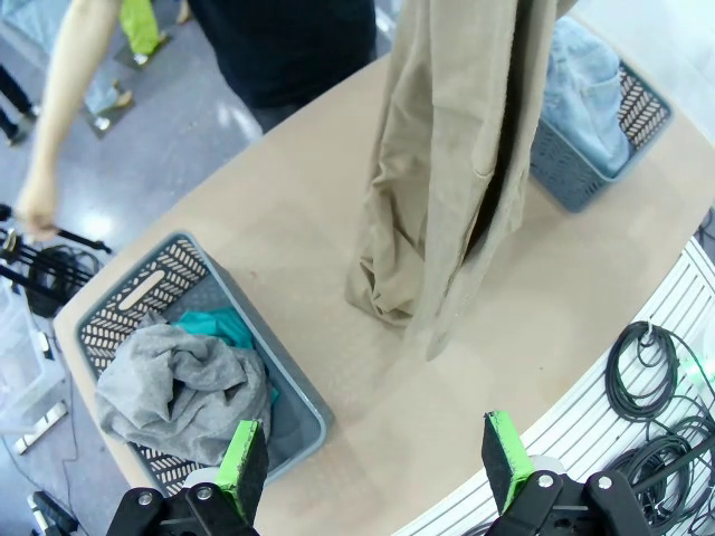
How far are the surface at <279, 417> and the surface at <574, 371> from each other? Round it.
41 cm
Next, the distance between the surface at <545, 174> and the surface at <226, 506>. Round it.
58 cm
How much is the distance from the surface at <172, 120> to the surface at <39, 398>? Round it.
136 cm
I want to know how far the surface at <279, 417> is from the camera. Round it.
51 cm
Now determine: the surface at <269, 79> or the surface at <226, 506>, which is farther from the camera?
the surface at <269, 79>
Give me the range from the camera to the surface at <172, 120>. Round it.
155 cm
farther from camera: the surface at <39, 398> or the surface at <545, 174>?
the surface at <39, 398>
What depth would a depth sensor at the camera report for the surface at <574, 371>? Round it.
50 cm
